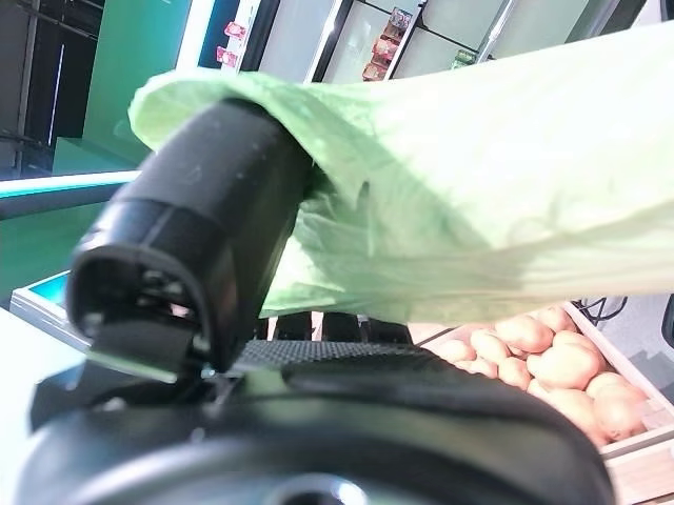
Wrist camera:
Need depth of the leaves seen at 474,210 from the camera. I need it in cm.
about 9.8 cm
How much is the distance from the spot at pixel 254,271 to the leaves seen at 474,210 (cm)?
about 7.2 cm
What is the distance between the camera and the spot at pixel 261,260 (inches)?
about 2.6 in
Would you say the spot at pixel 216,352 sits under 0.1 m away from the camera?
yes
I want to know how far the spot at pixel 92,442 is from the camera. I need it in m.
about 0.043 m
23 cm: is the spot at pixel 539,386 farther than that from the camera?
yes
